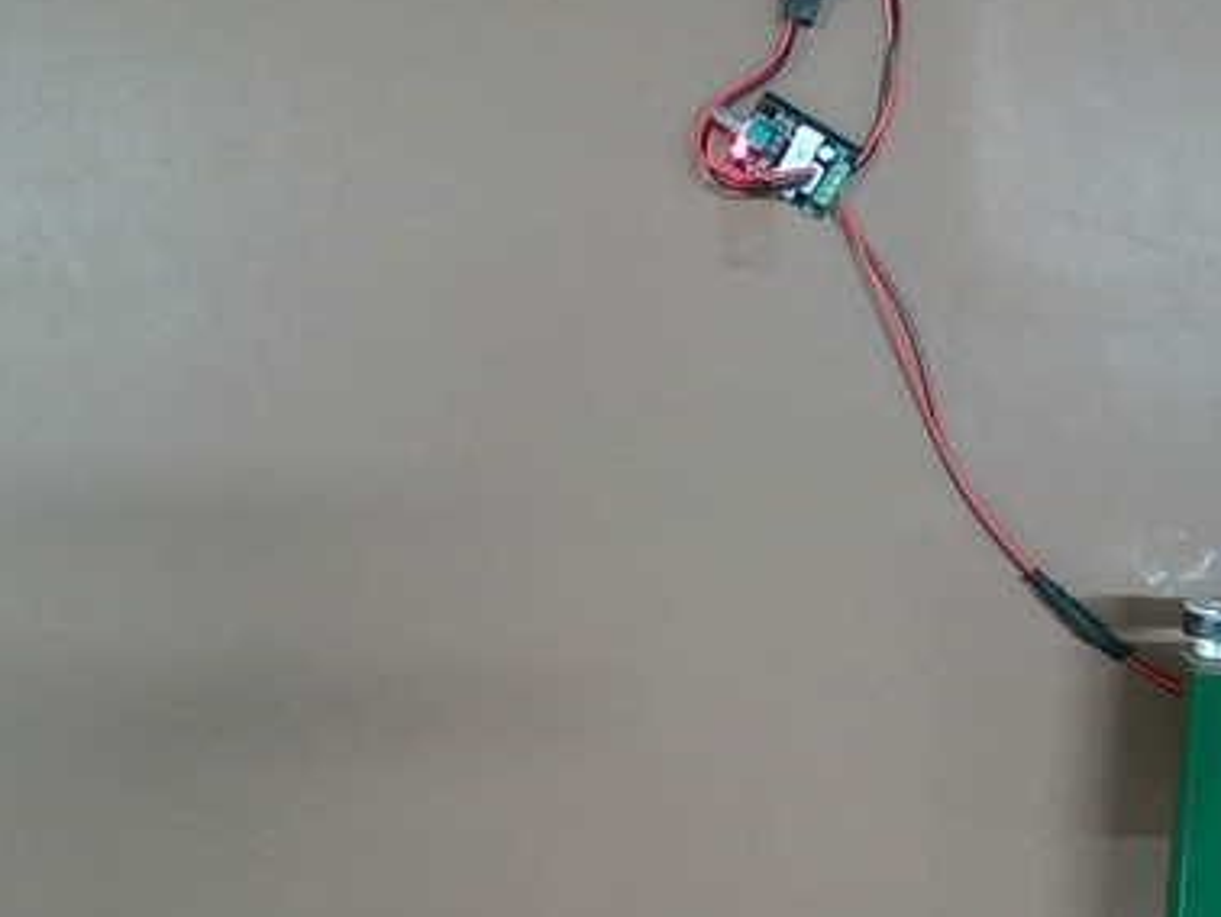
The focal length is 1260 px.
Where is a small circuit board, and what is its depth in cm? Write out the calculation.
Position in the image: (783, 140)
Endpoints: (746, 123), (840, 186)
Size in the image = √((840 − 746)² + (186 − 123)²) = 113 px
Real size ≈ 4.9 cm
Distance from the camera = focal length × real size / size in the image = 1260 × 4.9 / 113 = 54.6 cm
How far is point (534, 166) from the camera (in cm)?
54.9
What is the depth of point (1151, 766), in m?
0.595
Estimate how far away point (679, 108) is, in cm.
54.7
